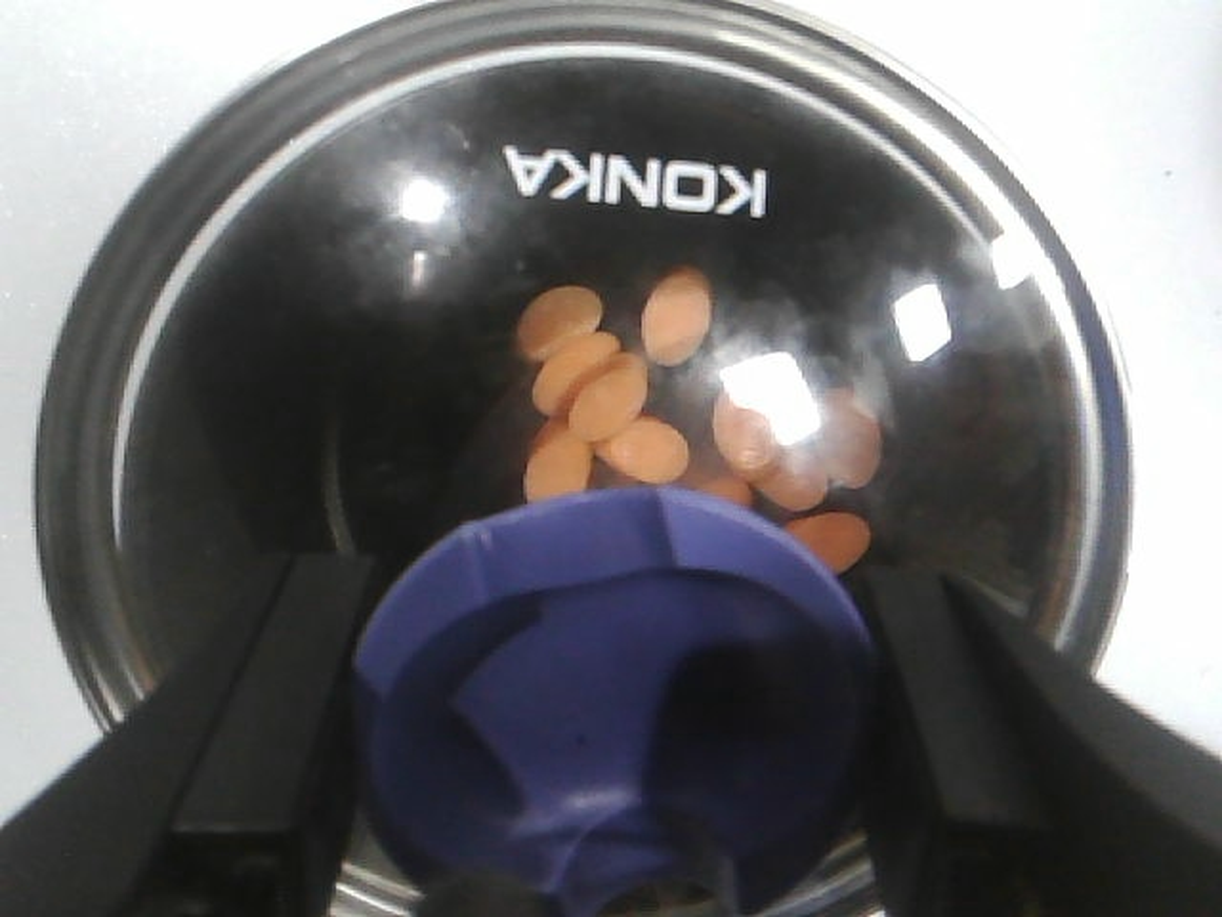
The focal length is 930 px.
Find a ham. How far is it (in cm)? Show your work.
Location: (611, 402)
Edges: (575, 434), (646, 368)
Apparent size = √((646 - 575)² + (434 - 368)²) = 97 px
Actual size ≈ 2.5 cm
Depth = focal length · actual size / apparent size = 930 · 2.5 / 97 = 24.0 cm
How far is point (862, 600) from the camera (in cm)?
10.7
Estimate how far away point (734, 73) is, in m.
0.181
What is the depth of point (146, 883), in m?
0.069
